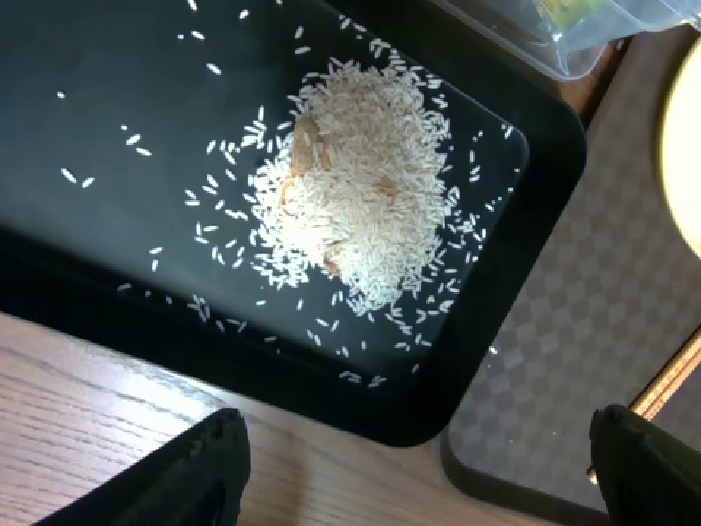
The arm's lateral step to align the jaws with the black tray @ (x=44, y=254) is 17 cm left.
Measured from the camera, the black tray is 21 cm away.
